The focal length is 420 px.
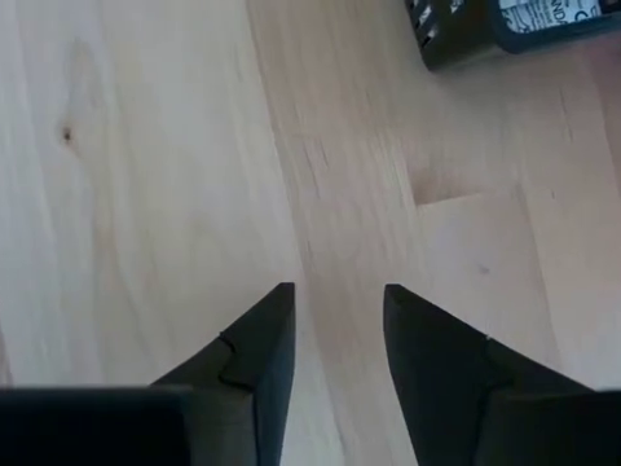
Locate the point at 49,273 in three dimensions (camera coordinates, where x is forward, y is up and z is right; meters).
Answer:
(0.126, -0.012, -0.080)

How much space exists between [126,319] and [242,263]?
0.040 meters

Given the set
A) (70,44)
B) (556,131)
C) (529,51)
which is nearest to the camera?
(529,51)

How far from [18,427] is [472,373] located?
0.189 feet

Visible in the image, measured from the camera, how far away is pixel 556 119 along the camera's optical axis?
0.563 ft

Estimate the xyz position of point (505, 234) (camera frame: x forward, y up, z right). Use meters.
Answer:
(0.163, -0.001, 0.075)

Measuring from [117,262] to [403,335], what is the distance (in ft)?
0.299

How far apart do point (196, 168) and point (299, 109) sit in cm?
4.1

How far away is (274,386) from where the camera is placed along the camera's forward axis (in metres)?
0.073

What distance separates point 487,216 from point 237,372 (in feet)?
0.425

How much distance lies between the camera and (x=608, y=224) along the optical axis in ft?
0.574

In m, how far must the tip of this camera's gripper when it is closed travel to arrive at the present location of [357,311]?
0.040

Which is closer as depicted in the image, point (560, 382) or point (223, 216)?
point (560, 382)

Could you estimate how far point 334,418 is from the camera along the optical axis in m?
0.144

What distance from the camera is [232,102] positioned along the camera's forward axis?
0.141m

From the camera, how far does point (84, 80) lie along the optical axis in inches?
5.16

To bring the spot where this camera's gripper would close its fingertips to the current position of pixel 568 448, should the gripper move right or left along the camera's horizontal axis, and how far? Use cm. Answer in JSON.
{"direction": "right", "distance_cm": 1.9}

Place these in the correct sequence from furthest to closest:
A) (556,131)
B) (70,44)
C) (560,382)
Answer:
1. (556,131)
2. (70,44)
3. (560,382)

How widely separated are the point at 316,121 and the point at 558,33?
7.5cm

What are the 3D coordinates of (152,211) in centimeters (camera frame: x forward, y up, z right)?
(13.4, 0.7, -5.1)

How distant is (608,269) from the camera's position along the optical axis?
0.174 m

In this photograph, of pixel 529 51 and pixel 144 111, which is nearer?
pixel 529 51

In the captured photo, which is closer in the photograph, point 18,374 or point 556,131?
point 18,374

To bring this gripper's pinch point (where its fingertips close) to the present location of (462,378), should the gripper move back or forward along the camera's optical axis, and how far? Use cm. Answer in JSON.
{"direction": "back", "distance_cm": 4.3}

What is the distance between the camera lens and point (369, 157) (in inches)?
5.98

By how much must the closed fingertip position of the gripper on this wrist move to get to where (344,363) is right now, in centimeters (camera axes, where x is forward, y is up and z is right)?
(3.7, -2.7, 0.3)

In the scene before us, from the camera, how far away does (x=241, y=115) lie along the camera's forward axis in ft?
0.465
